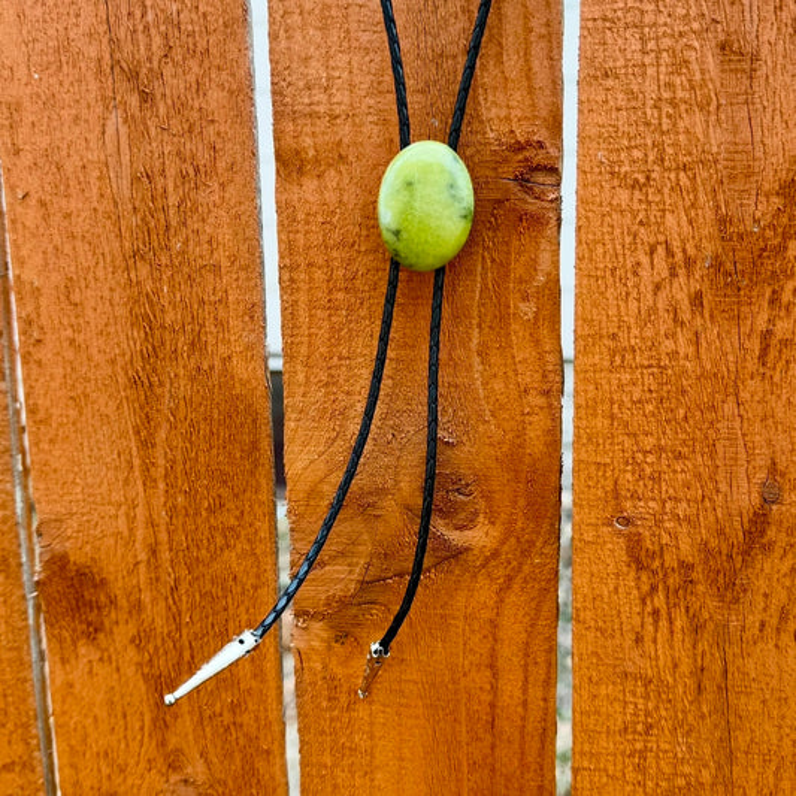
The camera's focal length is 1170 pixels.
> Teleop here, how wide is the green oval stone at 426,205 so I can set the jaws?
Roughly 38 mm.
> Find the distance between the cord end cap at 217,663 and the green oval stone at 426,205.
Just about 208 mm.
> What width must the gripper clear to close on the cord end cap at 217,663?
roughly 7 mm
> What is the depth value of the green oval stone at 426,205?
I'd say 479 mm.
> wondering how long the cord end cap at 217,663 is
It's 46 mm long.
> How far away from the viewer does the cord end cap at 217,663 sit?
Looks like 485 mm.
